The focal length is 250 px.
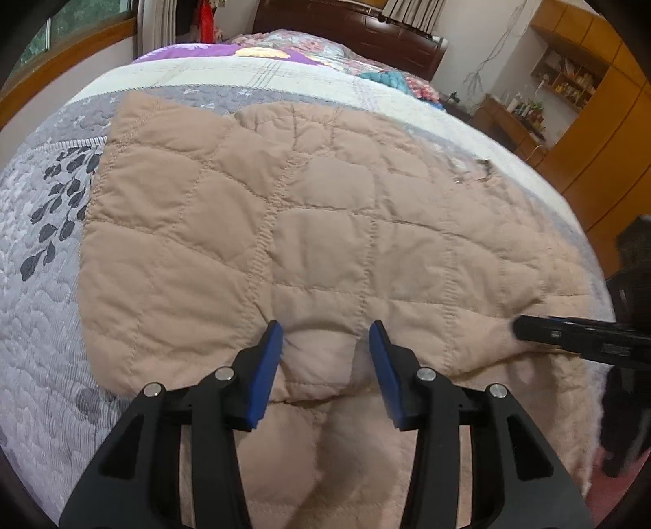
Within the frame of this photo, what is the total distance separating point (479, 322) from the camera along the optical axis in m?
0.144

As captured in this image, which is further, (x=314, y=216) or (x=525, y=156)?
(x=525, y=156)

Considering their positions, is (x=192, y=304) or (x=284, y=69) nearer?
(x=192, y=304)

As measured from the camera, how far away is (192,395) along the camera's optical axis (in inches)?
2.47

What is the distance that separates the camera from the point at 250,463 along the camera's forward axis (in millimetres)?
85

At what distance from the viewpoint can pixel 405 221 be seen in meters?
0.165

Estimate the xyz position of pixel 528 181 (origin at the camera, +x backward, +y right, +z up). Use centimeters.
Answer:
(-44.1, 49.8, 21.3)

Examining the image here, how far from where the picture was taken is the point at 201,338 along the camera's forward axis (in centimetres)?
10.8

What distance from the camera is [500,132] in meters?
1.711

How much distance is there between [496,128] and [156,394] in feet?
9.186

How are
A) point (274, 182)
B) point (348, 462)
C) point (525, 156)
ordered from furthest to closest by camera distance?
point (525, 156), point (274, 182), point (348, 462)

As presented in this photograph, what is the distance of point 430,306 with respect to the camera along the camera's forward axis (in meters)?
0.140

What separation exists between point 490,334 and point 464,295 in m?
0.035

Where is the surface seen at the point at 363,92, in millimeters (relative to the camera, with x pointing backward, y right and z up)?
(-371, 65, 319)

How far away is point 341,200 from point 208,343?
11.9 centimetres

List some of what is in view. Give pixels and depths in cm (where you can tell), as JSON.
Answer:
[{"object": "dark headboard", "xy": [358, 29]}, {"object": "beige quilted jacket", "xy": [317, 227], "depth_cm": 14.7}, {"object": "grey floral quilt", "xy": [41, 252]}]

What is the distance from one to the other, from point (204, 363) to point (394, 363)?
0.289 feet

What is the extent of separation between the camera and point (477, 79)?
5.582 feet
